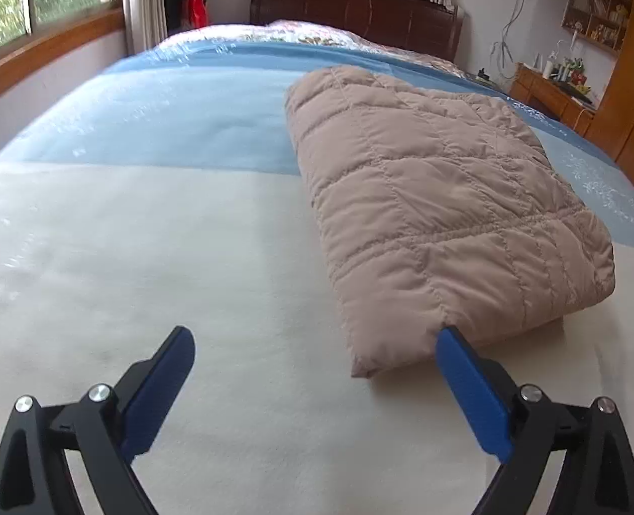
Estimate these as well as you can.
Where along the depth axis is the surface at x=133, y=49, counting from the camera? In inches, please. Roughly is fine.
51
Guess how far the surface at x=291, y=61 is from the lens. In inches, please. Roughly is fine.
21
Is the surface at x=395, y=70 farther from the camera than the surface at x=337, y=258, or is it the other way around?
surface at x=395, y=70
